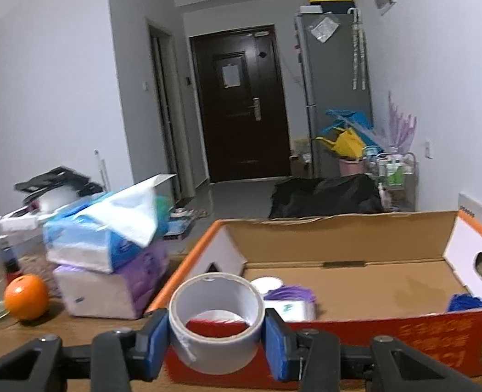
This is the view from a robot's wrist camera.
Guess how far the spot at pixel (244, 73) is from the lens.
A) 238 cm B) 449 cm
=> B
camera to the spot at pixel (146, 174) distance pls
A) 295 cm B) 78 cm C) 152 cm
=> A
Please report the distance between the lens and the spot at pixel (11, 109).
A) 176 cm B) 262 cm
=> B
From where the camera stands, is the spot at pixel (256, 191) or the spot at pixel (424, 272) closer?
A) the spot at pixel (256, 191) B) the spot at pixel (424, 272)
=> B
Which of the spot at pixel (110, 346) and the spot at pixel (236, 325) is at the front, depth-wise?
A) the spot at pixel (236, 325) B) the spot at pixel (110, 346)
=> B
